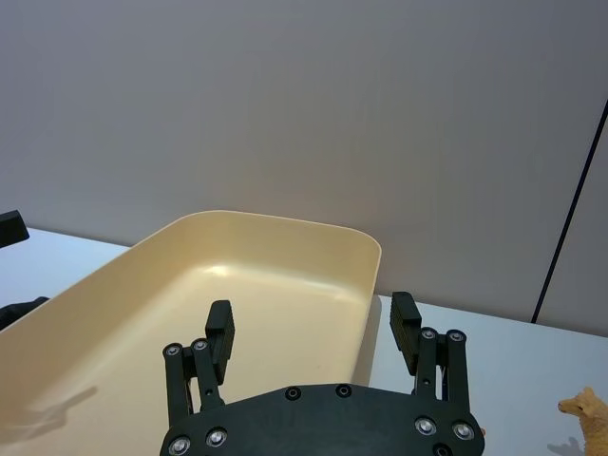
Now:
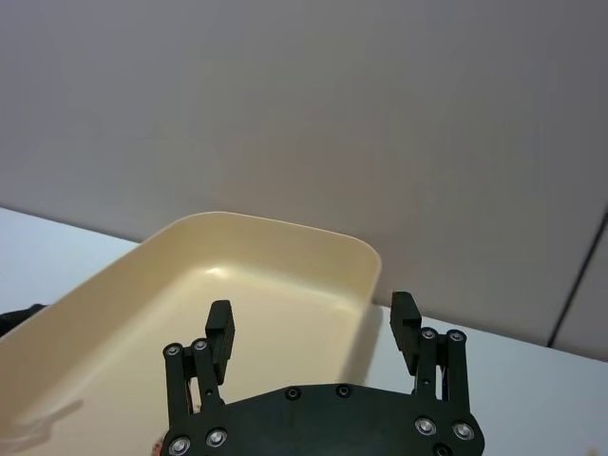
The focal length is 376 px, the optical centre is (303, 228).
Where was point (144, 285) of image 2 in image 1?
[151, 279]
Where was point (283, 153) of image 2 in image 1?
[287, 150]
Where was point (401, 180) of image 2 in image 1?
[398, 171]
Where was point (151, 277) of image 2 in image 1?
[157, 272]
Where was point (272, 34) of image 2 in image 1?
[281, 40]
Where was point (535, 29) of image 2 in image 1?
[512, 37]
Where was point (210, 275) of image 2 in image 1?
[211, 274]
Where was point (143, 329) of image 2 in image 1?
[150, 322]
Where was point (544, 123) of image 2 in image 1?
[523, 116]
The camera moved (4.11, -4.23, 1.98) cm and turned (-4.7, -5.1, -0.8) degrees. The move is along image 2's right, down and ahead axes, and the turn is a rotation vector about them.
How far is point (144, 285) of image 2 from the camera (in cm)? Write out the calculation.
Same point in image 1: (151, 279)
Lens distortion: small
Without the rotation = (151, 279) rotated by (4.7, 5.1, 0.8) degrees = (189, 245)
Disparity in x = 189 - 144 = 45 px
Pixels from centre = 189 - 303 = -114 px
Depth = (focal length * move right - pixels from centre * move ahead) / disparity = (376 * 4.11 - (-114) * 1.98) / 45 = (1545.36 - (-225.72)) / 45 = 1771.08 / 45 = 39.4 cm
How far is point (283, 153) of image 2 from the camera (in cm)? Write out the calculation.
Same point in image 1: (287, 150)
Lens distortion: small
Without the rotation = (287, 150) rotated by (4.7, 5.1, 0.8) degrees = (322, 117)
Disparity in x = 322 - 283 = 39 px
Pixels from centre = 322 - 303 = 19 px
Depth = (focal length * move right - pixels from centre * move ahead) / disparity = (376 * 4.11 - 19 * 1.98) / 39 = (1545.36 - 37.62) / 39 = 1507.74 / 39 = 38.7 cm
